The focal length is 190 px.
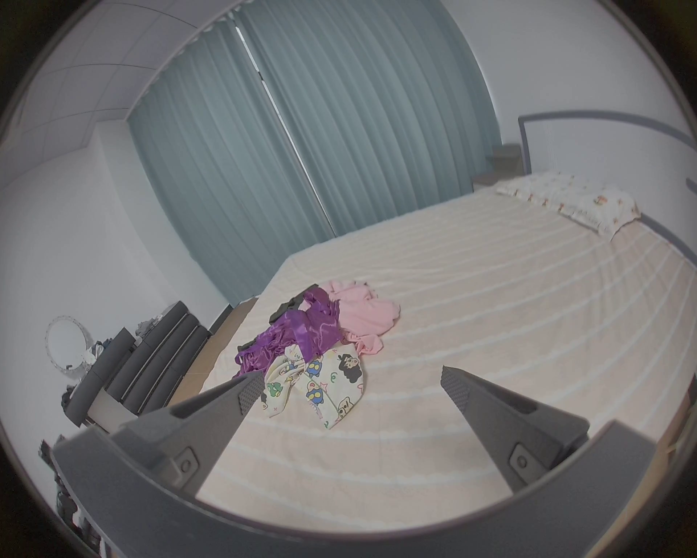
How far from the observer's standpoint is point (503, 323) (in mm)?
324

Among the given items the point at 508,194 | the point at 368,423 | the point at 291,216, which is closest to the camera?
the point at 368,423

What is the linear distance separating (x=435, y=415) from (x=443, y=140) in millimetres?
1693

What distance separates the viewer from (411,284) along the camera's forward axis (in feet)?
1.891

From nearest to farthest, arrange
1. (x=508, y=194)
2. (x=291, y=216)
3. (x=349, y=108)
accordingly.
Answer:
(x=508, y=194) → (x=349, y=108) → (x=291, y=216)

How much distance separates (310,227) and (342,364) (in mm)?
1398

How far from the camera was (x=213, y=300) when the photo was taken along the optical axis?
2006 mm

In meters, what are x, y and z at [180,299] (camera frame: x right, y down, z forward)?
(-1.832, 0.220, 1.616)

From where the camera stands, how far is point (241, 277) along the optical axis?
200.2 centimetres

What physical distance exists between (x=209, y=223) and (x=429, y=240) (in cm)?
204.9

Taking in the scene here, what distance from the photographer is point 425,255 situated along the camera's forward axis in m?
0.683

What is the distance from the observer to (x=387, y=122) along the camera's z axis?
112.1 centimetres

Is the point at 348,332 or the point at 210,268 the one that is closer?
the point at 348,332

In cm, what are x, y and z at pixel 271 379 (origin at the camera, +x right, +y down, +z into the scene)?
(-19.8, 25.6, 42.7)

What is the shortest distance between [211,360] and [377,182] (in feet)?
7.144

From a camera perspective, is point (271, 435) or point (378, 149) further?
point (378, 149)

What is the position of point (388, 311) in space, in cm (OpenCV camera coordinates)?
(10.3, 8.1, 46.5)

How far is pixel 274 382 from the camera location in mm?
421

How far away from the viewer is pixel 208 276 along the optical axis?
1.996 m

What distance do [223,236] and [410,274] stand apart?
193.2 cm

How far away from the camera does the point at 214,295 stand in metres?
2.039

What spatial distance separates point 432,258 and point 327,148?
1197 millimetres

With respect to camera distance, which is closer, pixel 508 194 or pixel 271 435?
pixel 271 435
